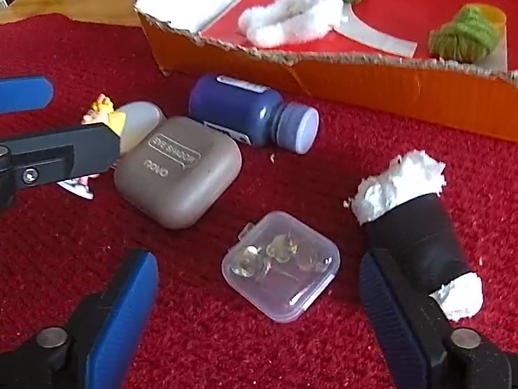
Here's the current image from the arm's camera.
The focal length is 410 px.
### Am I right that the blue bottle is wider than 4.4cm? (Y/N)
N

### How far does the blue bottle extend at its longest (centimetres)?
Approximately 6.2cm

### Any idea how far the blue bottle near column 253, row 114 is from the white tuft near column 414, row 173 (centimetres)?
Approximately 7.4cm

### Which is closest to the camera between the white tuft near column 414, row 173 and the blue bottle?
The white tuft

